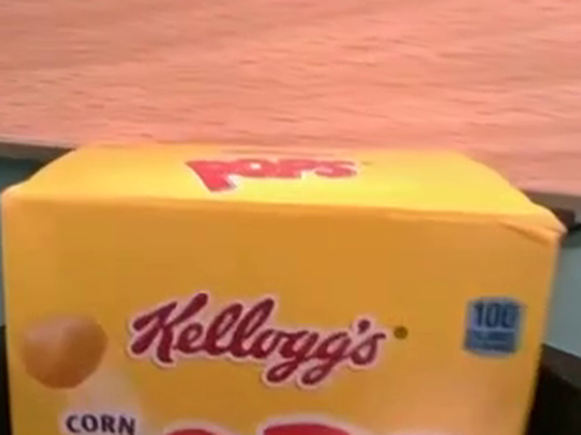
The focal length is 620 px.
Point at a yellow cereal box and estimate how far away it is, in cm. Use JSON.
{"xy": [275, 386], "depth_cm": 8.4}
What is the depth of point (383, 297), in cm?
8.0
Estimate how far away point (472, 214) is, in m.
0.077
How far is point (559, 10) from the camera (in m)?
0.118
